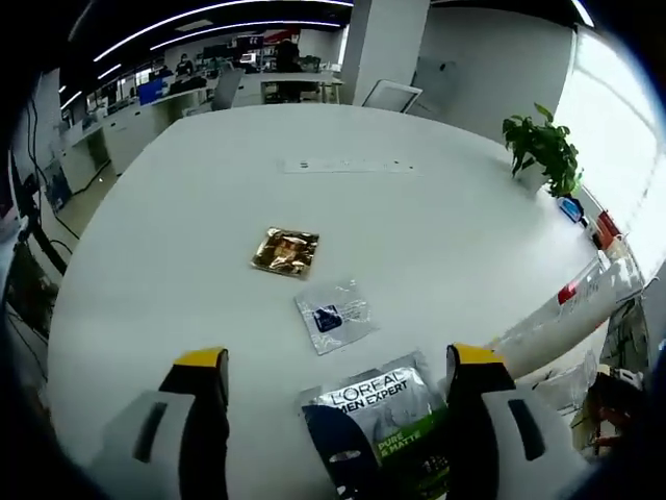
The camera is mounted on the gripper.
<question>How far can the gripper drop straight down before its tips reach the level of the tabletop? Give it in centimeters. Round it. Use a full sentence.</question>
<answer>To bring its tips level with the tabletop, the hand must descend 7 centimeters.</answer>
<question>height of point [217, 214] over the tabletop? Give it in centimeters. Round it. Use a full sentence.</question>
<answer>Relative to the tabletop, the height of point [217, 214] is 0 centimeters.</answer>
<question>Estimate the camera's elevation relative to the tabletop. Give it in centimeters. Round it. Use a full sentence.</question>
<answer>The lens's height over the tabletop is 19 centimeters.</answer>
